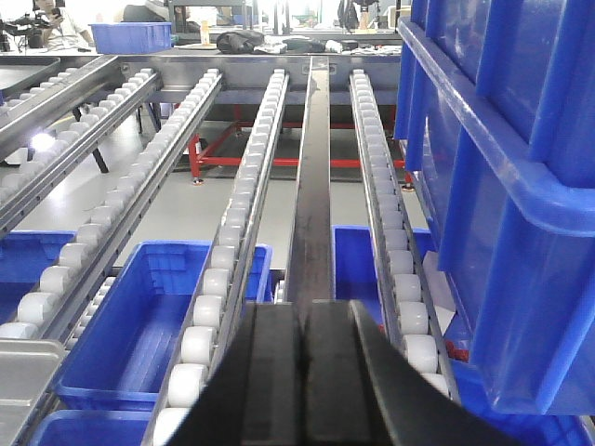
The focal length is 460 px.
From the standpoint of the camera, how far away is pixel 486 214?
0.317m

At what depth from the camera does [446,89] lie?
353 millimetres

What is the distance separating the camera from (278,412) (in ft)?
0.251

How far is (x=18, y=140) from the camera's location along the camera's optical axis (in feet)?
2.255

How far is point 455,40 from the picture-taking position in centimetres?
40.2

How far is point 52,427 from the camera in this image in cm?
69.4

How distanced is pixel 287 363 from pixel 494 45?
10.95 inches

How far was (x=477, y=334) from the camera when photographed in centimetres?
30.3

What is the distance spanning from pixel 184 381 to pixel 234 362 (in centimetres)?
24.5

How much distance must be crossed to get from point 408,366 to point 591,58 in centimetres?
17.3

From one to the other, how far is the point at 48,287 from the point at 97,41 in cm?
97.9

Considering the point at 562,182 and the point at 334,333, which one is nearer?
the point at 334,333

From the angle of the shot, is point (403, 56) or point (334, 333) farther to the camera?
point (403, 56)

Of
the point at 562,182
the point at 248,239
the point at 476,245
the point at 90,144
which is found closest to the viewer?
the point at 562,182

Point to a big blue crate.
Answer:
(502, 186)

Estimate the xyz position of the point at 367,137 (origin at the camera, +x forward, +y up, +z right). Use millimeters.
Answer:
(716, 109, 111)

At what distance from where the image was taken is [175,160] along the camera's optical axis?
0.733 metres

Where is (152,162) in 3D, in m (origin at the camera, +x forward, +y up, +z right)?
(0.666, 0.067, -0.207)

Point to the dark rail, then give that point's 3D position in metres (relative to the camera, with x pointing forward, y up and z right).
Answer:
(310, 186), at (0.579, 0.028, 0.018)
